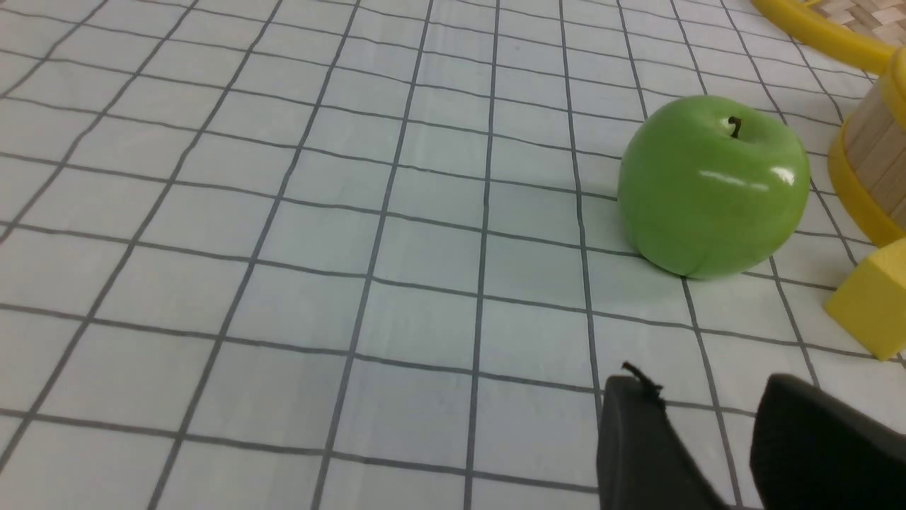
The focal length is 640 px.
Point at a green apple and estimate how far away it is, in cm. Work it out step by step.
Location: (712, 192)
Edges: (625, 153), (795, 226)
Size in pixels = sqrt((795 - 625)^2 + (226 - 153)^2) = 185 px
Actual size ≈ 7.7 cm
Distance = focal length * actual size / size in pixels = 640 * 7.7 / 185 = 26.6 cm
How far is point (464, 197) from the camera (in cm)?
31.8
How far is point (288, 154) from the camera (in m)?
0.320
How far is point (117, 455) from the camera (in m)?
0.202
